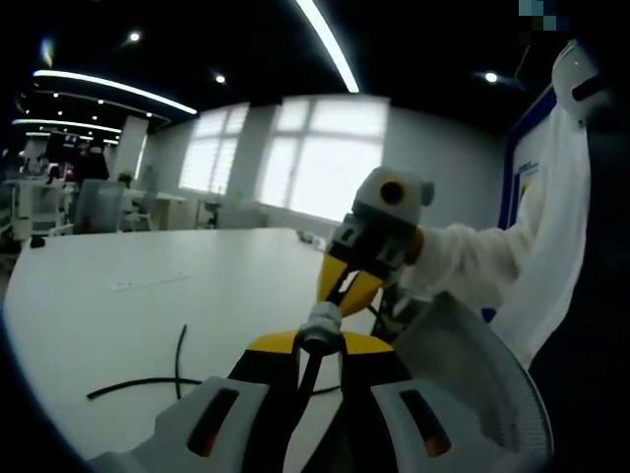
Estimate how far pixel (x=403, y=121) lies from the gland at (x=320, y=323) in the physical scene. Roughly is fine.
Roughly 2.7 meters.

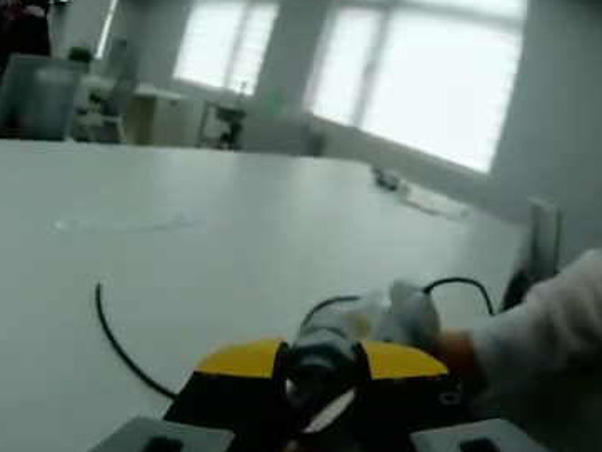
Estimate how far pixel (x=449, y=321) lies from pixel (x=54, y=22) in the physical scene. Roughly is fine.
Roughly 6.5 meters.

